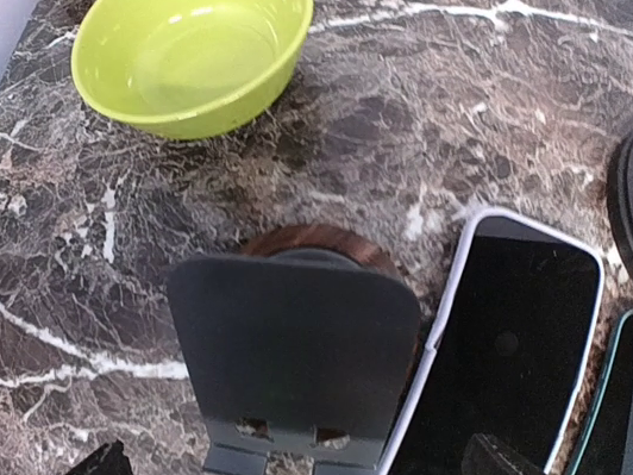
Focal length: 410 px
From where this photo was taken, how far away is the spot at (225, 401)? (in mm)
127 millimetres.

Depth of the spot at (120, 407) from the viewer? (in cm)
16.5 centimetres.

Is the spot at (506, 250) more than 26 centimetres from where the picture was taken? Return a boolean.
False

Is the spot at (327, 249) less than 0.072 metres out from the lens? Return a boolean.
False

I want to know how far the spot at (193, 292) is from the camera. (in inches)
4.0 inches.

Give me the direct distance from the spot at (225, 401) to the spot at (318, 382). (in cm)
3.6 centimetres.

